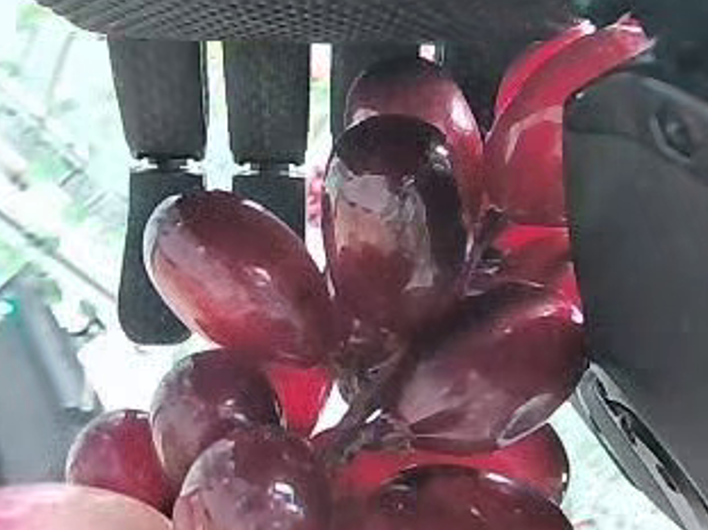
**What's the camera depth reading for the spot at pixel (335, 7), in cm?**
about 7.0 centimetres

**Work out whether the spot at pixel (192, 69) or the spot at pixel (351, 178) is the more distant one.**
the spot at pixel (192, 69)

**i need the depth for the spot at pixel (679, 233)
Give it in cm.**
about 6.4 centimetres

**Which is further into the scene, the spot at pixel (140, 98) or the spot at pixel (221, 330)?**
the spot at pixel (140, 98)

